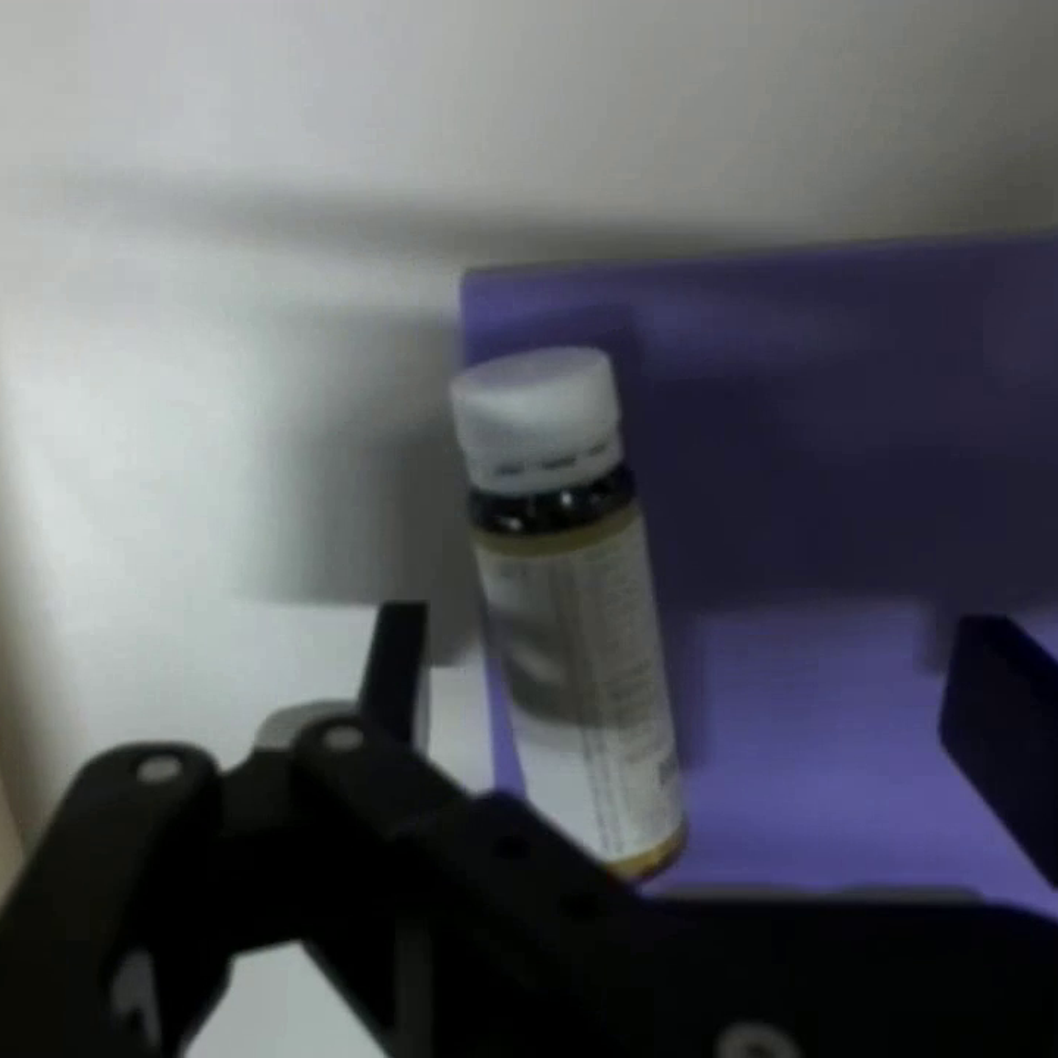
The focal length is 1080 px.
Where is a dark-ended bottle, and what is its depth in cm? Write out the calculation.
Pixel: (557, 523)
Opposite edges: (488, 629), (654, 602)
Span in pixels = √((654 - 488)² + (629 - 602)²) = 168 px
Physical span ≈ 2.3 cm
Depth = focal length · physical span / span in pixels = 1080 · 2.3 / 168 = 14.8 cm
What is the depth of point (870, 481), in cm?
16.5
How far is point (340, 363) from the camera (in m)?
0.16
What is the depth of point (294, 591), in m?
0.17
